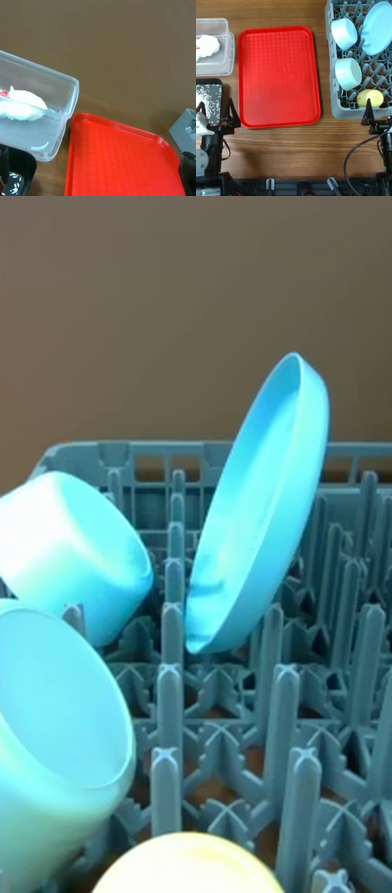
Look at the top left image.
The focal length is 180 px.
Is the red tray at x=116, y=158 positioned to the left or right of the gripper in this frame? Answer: Should be right.
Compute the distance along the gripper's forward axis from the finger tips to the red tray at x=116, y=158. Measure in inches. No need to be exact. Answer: 9 in from the fingertips.
